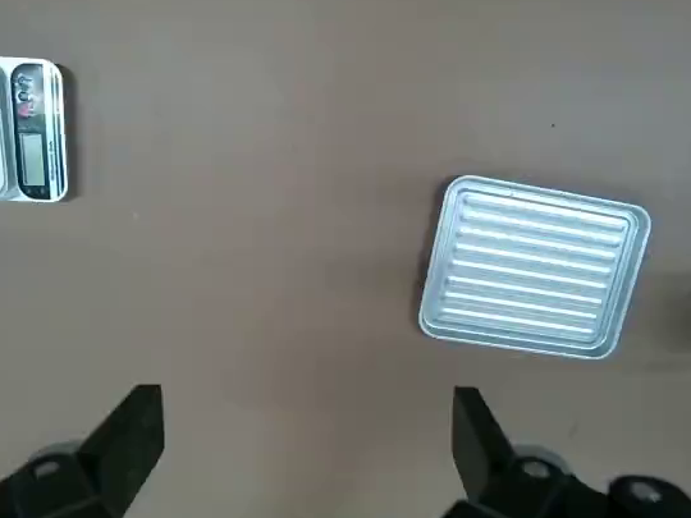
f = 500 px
[request] If I'm looking through this camera, how far away is the ribbed metal tray at pixel <535, 265>? Give it in m.
[reply] 0.599 m
[request] Tell me if the ribbed metal tray at pixel <535, 265> would slide into a 0.1 m opening without touching the sides.
[reply] nope
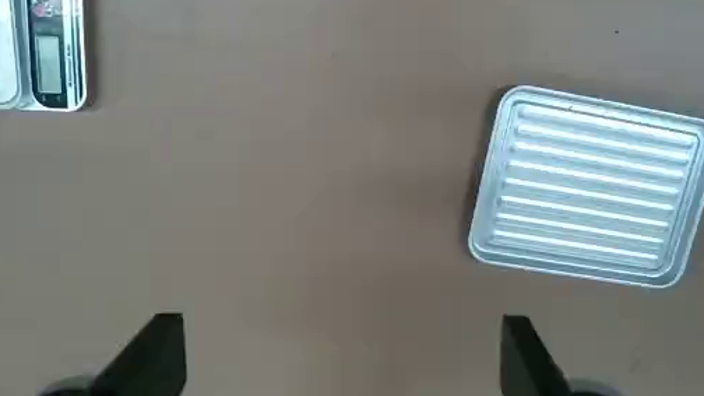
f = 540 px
[request] If I'm looking through this camera, how far away is the ribbed metal tray at pixel <594, 185>? Give it in m.
[reply] 0.599 m
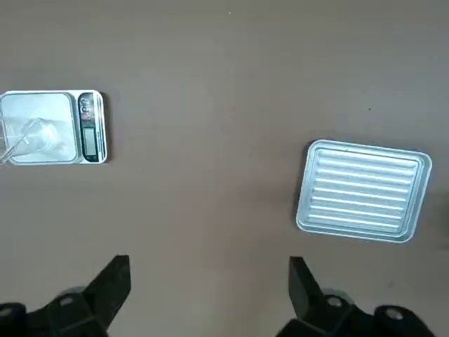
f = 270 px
[request] If I'm looking through this camera, how far away is the ribbed metal tray at pixel <362, 191>? Give it in m.
[reply] 0.577 m
